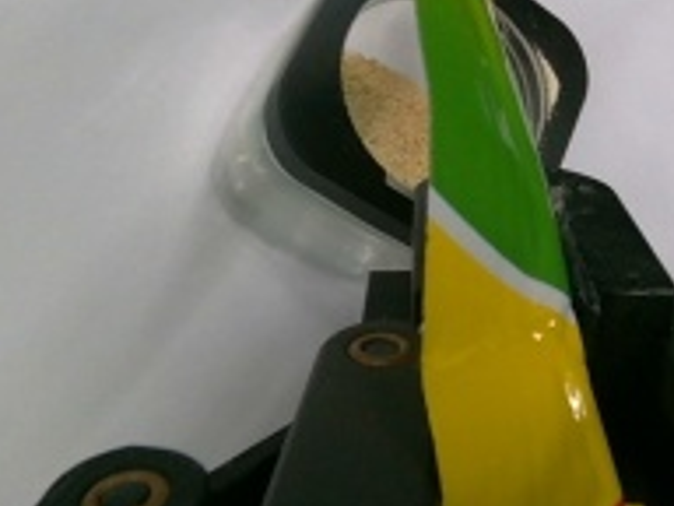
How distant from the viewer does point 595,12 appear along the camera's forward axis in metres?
0.307

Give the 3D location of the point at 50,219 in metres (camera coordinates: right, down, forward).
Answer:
(-0.081, -0.010, 0.231)

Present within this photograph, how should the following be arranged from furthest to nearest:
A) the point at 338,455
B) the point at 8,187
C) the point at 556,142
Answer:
the point at 8,187 > the point at 556,142 > the point at 338,455

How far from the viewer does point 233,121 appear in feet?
0.826

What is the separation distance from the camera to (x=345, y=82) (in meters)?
0.181

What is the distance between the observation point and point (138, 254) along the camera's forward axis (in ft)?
0.783

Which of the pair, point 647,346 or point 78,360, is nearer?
point 647,346

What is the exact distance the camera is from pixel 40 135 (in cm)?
23.2

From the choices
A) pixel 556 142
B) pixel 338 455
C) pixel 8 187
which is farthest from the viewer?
pixel 8 187

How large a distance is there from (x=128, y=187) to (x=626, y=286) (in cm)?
18.6

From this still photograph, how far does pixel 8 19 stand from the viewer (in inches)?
9.15

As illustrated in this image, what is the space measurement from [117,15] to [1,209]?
6.8 cm

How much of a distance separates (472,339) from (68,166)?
19.0 centimetres

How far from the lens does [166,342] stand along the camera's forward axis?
0.783 feet

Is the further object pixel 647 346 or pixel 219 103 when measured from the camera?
pixel 219 103

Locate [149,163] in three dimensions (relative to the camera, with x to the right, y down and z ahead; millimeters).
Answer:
(-57, -28, 242)

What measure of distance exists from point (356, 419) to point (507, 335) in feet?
0.052

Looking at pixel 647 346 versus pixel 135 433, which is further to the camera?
pixel 135 433

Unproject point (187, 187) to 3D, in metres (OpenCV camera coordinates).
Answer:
(-0.046, -0.021, 0.245)

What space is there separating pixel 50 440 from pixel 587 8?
0.254 metres

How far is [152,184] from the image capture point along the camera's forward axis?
0.793 ft

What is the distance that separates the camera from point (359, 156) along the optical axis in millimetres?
176
